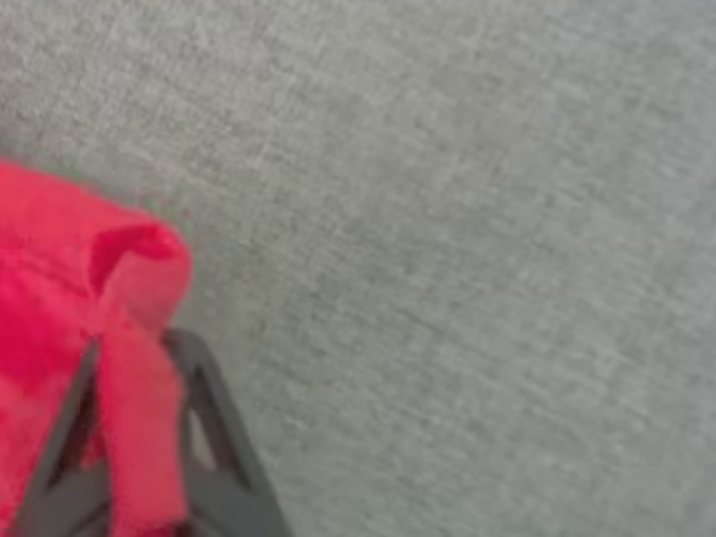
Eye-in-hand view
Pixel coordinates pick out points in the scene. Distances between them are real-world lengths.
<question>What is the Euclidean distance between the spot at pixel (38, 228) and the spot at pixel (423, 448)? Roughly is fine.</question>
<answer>Somewhere around 7 cm.</answer>
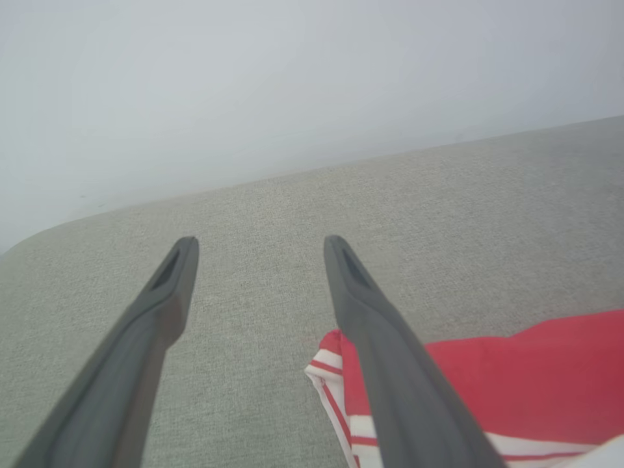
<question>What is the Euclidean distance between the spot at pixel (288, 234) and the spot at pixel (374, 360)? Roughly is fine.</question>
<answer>Somewhere around 26 cm.</answer>
